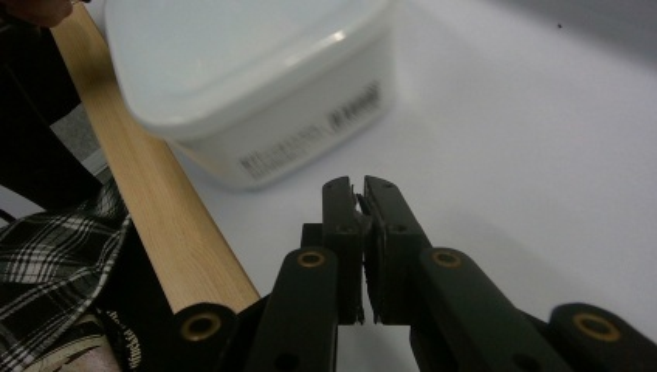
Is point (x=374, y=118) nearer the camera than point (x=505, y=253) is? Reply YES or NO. NO
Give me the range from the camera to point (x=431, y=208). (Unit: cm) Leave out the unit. 14.7
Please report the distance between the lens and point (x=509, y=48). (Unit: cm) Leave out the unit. 17.4
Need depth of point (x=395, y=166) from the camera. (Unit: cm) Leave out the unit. 16.0
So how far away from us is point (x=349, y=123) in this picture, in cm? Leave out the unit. 16.5
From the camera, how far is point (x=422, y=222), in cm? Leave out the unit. 14.5
